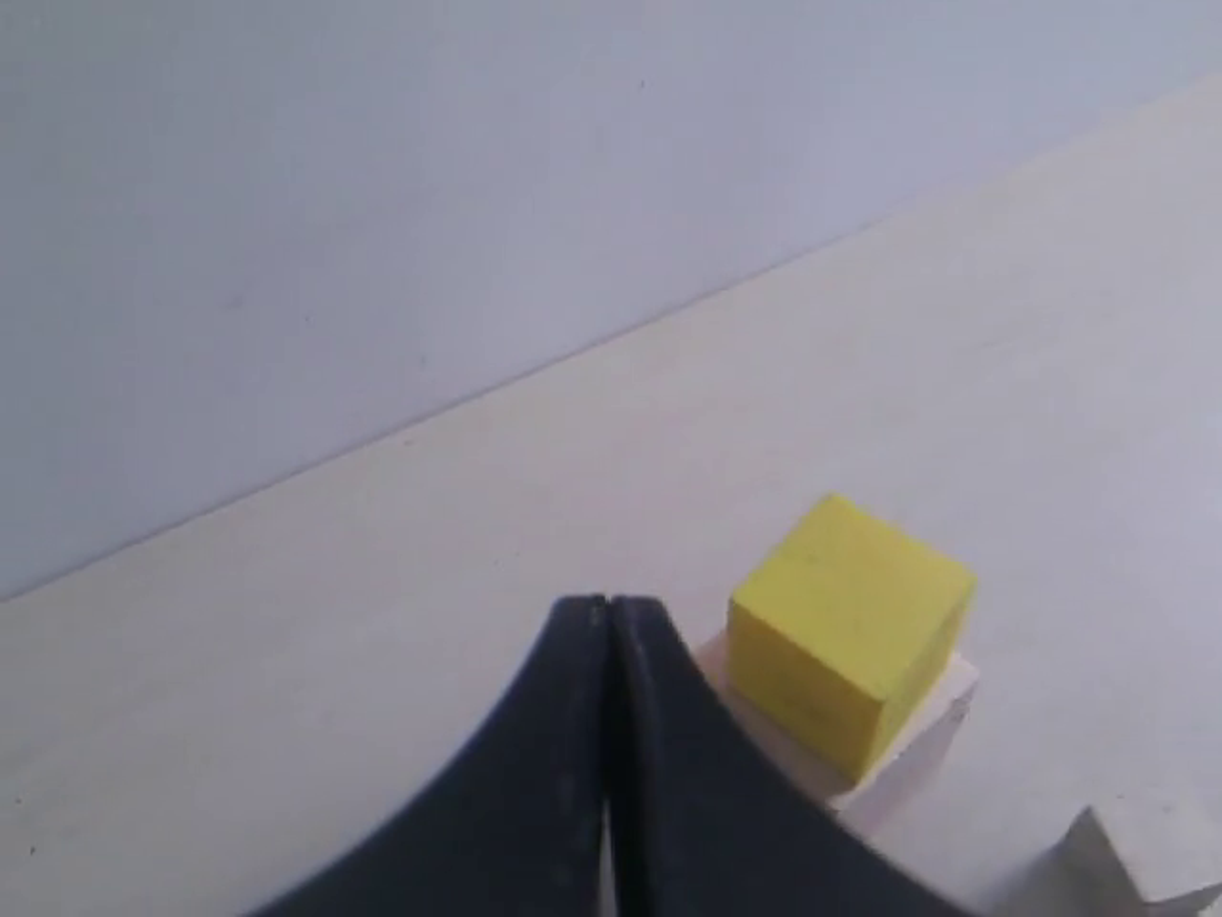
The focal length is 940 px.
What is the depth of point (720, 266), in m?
0.64
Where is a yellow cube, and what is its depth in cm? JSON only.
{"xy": [846, 621], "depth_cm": 30.3}
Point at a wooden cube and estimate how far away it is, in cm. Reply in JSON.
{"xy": [919, 749], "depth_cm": 35.5}
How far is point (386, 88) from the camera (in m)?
0.45
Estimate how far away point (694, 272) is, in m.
0.63
